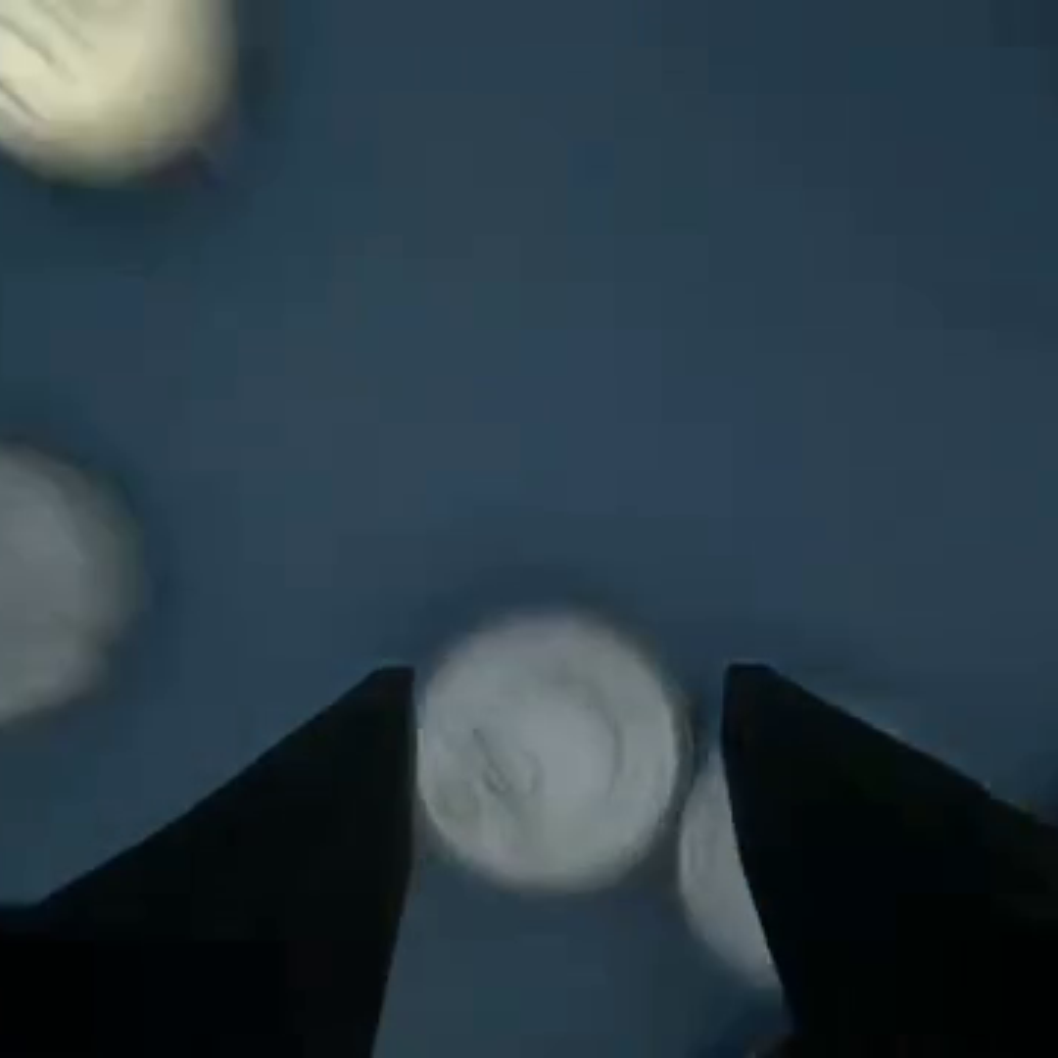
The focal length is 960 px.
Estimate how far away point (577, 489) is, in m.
0.316
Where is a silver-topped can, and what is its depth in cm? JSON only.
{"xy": [551, 745], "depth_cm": 28.7}
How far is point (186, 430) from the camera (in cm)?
31.0
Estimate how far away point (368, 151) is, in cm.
30.7
